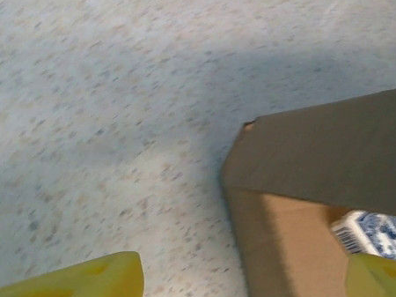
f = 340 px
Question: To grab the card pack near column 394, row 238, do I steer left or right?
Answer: Right, no doubt.

